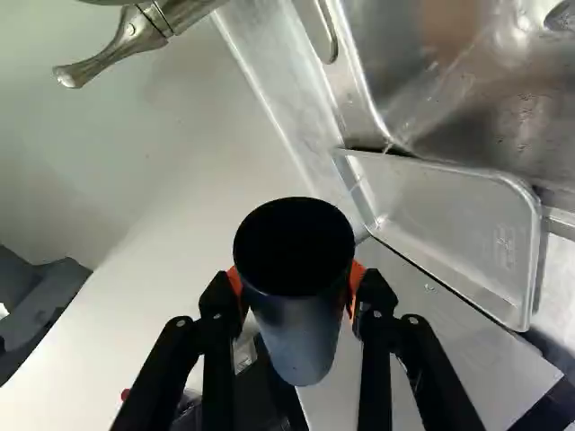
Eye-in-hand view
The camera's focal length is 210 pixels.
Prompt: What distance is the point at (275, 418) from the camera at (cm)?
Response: 34.4

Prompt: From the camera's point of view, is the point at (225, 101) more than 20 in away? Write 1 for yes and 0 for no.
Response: 0

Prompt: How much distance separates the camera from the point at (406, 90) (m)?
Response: 0.277

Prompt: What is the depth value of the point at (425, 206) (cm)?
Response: 31.0

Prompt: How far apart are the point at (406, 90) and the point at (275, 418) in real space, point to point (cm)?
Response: 52.7

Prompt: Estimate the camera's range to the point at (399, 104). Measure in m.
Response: 0.282

